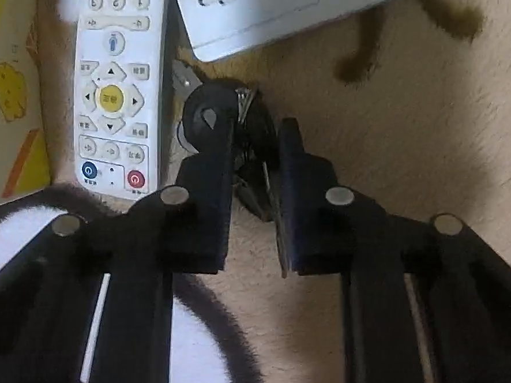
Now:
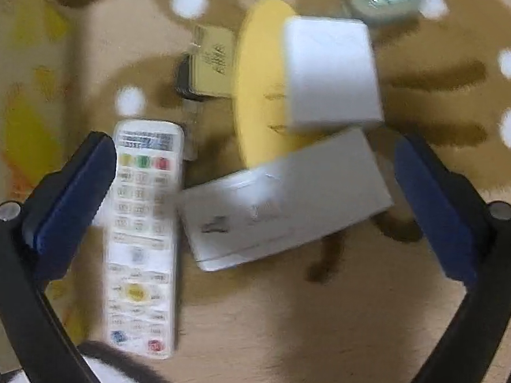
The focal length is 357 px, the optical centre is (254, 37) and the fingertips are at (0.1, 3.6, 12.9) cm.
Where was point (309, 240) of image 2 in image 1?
[342, 14]
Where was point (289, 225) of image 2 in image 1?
out of view
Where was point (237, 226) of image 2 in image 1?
out of view
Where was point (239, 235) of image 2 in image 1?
[247, 6]
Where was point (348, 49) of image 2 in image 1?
out of view
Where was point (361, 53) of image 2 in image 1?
out of view
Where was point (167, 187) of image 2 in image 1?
out of view
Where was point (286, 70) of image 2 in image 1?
out of view
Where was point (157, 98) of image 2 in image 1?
out of view
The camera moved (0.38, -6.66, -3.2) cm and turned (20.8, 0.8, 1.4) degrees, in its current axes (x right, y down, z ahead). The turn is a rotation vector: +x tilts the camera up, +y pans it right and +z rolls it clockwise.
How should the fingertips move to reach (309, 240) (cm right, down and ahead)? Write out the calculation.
In image 1: (342, 14)
Lens distortion: too large to triangulate
Depth by eye ≈ 16.1 cm
Right of the camera ≈ 2.8 cm
Down from the camera ≈ 10.5 cm
From the fingertips = (right, down, depth) - fingertips = (2.8, 10.5, 16.1) - (0.1, 3.6, 12.9) = (2.7, 6.9, 3.2) cm
Between the fingers? no
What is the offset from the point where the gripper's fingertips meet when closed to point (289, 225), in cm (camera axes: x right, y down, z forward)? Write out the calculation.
In image 1: out of view, so can't triangulate
Depth by eye ≈ 16.5 cm
Right of the camera ≈ 1.8 cm
Down from the camera ≈ 9.7 cm
From the fingertips = (right, down, depth) - fingertips = (1.8, 9.7, 16.5) - (0.1, 3.6, 12.9) = (1.7, 6.1, 3.6) cm
Between the fingers? no
